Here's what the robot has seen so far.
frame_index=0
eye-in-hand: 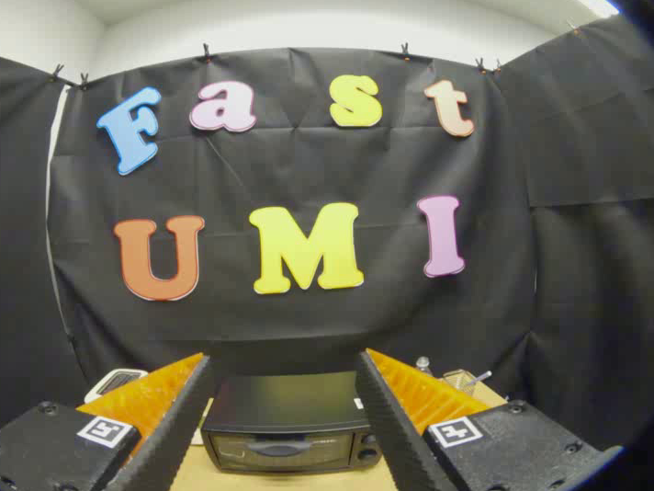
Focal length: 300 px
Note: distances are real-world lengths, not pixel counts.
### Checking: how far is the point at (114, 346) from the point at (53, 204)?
64 cm

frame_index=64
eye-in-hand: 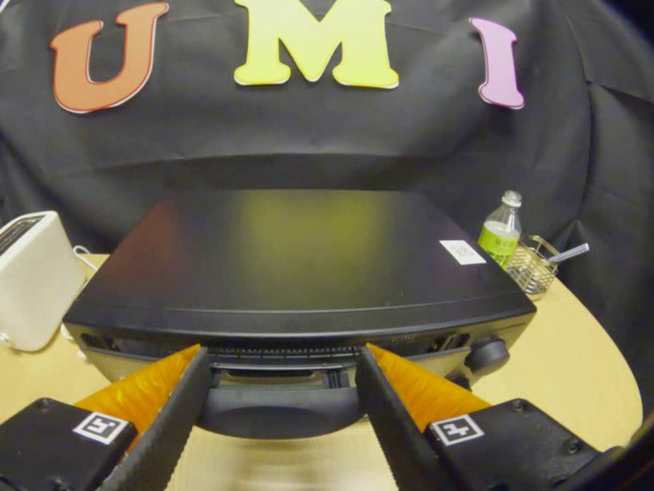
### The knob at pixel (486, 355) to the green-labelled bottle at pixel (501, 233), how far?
26 cm

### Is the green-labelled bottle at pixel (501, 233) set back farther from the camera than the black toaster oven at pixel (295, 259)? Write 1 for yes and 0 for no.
1

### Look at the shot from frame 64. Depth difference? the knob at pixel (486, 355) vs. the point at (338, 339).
3 cm

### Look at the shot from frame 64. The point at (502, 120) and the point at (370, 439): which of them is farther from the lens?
the point at (502, 120)

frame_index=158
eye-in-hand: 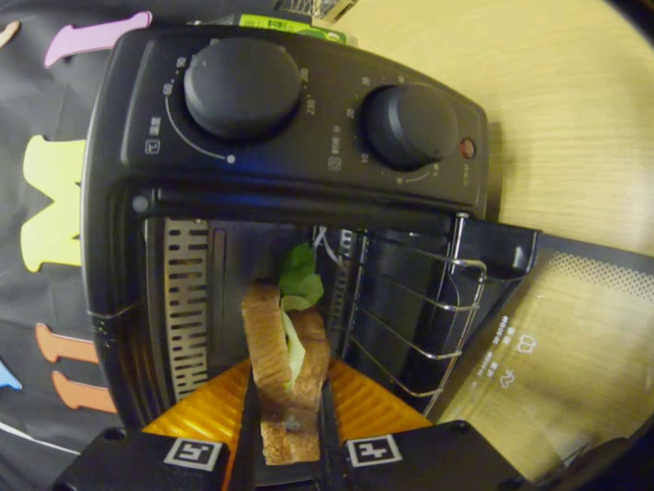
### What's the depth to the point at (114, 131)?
6 cm

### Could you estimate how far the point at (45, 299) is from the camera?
46 cm

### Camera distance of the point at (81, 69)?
40 cm

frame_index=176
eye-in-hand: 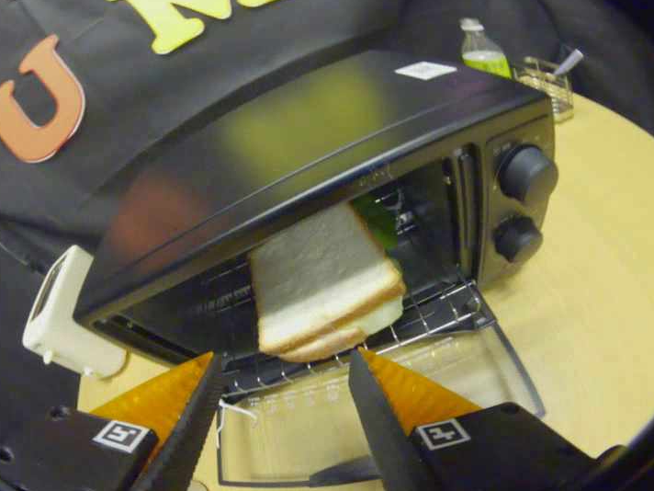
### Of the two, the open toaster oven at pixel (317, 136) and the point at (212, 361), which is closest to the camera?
the point at (212, 361)

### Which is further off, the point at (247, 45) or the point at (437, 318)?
the point at (247, 45)

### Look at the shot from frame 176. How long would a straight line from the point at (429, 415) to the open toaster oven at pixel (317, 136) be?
16 cm

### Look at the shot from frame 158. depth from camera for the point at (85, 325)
49 cm

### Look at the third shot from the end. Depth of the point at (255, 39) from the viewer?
45 cm

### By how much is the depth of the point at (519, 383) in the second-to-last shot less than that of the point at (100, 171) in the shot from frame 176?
36 cm

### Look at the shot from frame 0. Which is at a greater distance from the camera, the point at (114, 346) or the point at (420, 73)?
the point at (420, 73)

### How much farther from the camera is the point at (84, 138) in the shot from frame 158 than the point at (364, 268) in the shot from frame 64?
24 cm

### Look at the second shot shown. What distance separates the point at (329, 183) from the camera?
60 cm

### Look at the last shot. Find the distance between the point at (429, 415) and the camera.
8 cm

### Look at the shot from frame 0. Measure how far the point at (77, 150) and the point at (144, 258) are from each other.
60 cm

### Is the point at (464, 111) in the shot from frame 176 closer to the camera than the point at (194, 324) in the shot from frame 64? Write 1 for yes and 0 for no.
1

